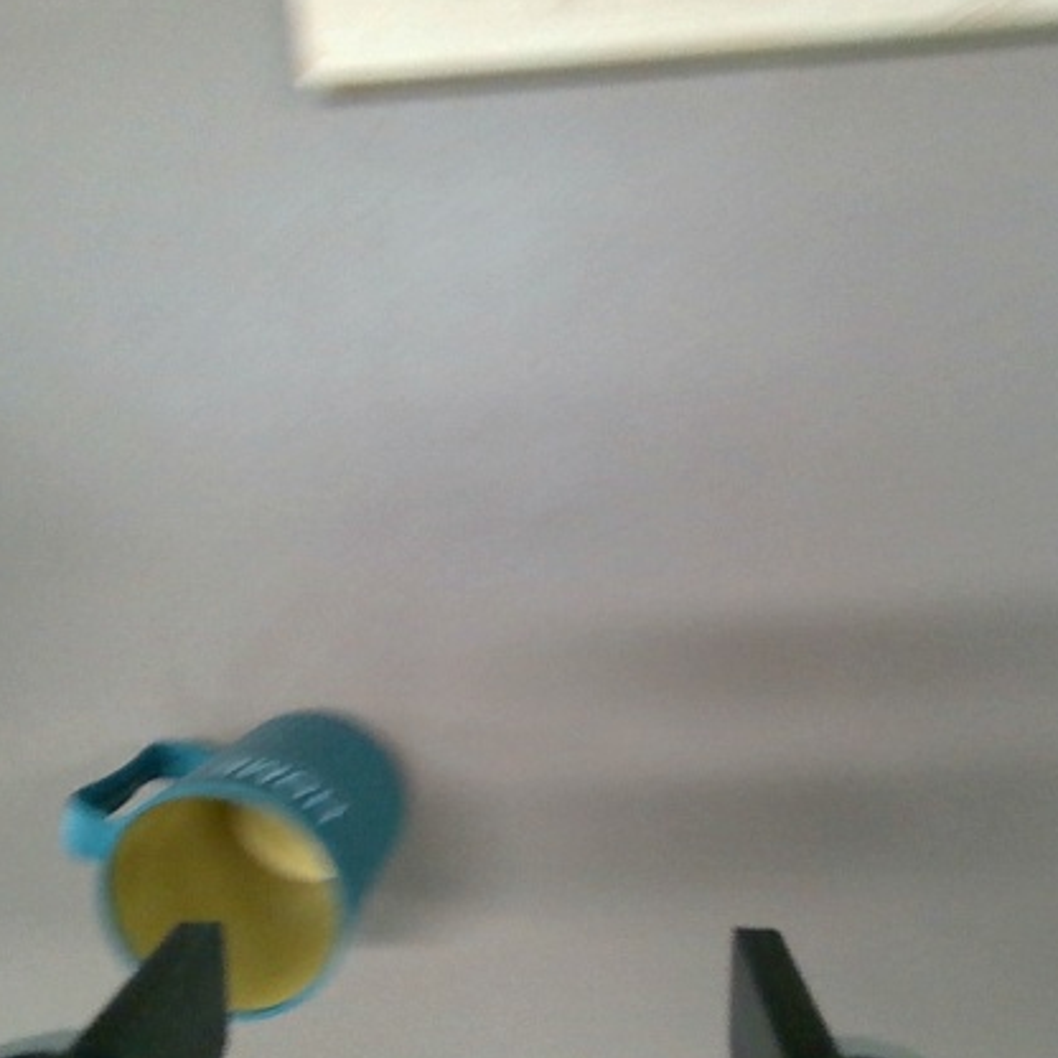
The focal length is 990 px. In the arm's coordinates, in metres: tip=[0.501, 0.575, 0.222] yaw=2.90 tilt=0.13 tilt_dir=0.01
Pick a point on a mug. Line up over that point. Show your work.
Mug: pixel (204, 850)
Going straight down, the gripper lands at: (590, 669)
Gap right in the image ≈ -0.142 m
Gap up in the image ≈ -0.063 m
Image right, in the arm's axes = (cos(yaw), sin(yaw)) = (cos(2.90), sin(2.90)) = (-0.971, 0.239)
Image up, in the arm's axes = (-sin(yaw), cos(yaw)) = (-0.239, -0.971)
Move = gap right * image right + gap up * image up = -0.142 * (-0.971, 0.239) + (-0.063) * (-0.239, -0.971) = (0.153, 0.027) m
Goal = tip + move = (0.501, 0.575) + (0.153, 0.027) = (0.654, 0.602) m
Length of the move = sqrt(0.153^2 + 0.027^2) = 0.155 m
Lined up before the move (within 0.02 m)? 0.155 >= 0.02, so no
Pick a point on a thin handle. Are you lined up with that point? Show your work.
Thin handle: pixel (166, 756)
Going straight down, the gripper lands at: (590, 669)
Gap right in the image ≈ -0.173 m
Gap up in the image ≈ -0.037 m
Image right, in the arm's axes = (cos(yaw), sin(yaw)) = (cos(2.90), sin(2.90)) = (-0.971, 0.239)
Image up, in the arm's axes = (-sin(yaw), cos(yaw)) = (-0.239, -0.971)
Move = gap right * image right + gap up * image up = -0.173 * (-0.971, 0.239) + (-0.037) * (-0.239, -0.971) = (0.177, -0.005) m
Goal = tip + move = (0.501, 0.575) + (0.177, -0.005) = (0.678, 0.570) m
Length of the move = sqrt(0.177^2 + (-0.005)^2) = 0.177 m
Lined up (within 0.02 m)? 0.177 >= 0.02, so no
